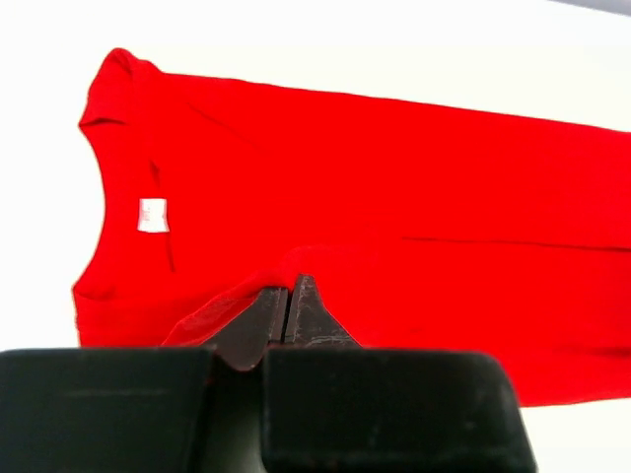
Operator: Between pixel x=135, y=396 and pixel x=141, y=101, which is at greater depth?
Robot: pixel x=141, y=101
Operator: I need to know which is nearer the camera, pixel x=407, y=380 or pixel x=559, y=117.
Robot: pixel x=407, y=380
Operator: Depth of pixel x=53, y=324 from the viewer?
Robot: about 291 millimeters
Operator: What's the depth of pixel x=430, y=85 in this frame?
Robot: about 348 millimeters
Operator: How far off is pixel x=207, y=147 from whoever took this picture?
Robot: about 312 millimeters
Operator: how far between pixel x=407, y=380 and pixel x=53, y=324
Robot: about 331 millimeters
